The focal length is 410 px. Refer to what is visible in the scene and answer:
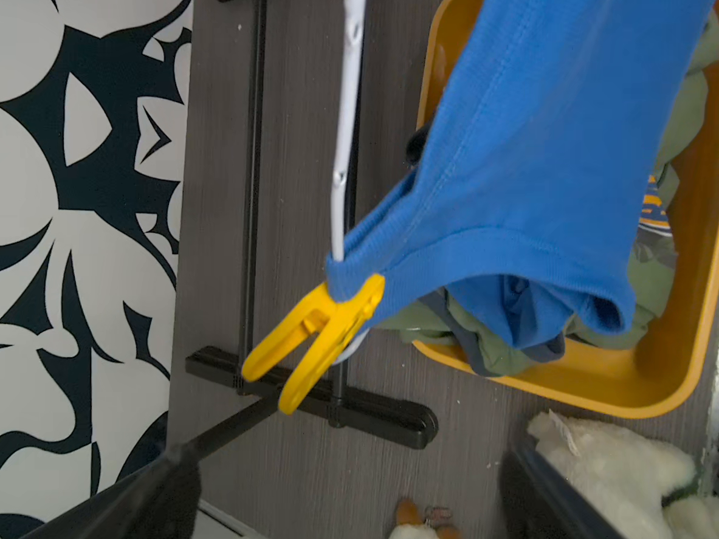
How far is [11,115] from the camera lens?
465mm

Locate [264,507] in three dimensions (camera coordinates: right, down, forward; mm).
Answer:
(-142, 326, 623)

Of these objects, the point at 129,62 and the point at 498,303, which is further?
the point at 129,62

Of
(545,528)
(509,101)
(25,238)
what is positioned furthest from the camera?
(25,238)

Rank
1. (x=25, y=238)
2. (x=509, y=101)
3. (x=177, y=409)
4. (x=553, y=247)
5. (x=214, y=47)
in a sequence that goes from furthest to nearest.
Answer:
(x=177, y=409) → (x=214, y=47) → (x=25, y=238) → (x=553, y=247) → (x=509, y=101)

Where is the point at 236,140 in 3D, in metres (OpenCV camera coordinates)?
(-0.189, -0.187, 0.606)

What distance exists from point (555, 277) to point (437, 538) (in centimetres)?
39.2

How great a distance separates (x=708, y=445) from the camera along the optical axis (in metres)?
0.389

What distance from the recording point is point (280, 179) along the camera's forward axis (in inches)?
22.56

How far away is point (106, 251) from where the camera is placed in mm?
588

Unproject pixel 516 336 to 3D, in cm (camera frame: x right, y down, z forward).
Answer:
(11.9, 4.6, 32.0)

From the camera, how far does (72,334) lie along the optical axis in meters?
0.566

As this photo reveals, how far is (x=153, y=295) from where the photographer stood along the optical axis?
0.666 metres

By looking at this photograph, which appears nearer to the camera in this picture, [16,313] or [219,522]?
[16,313]

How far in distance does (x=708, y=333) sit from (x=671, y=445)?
0.119m

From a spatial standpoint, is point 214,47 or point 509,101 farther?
point 214,47

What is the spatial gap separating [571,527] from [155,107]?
71.4 cm

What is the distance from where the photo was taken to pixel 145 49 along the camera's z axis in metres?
0.592

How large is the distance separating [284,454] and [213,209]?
1.188 feet

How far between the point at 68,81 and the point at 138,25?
0.454ft

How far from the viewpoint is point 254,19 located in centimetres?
54.0

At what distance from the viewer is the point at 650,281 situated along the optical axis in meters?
0.339

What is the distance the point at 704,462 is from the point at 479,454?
195 mm
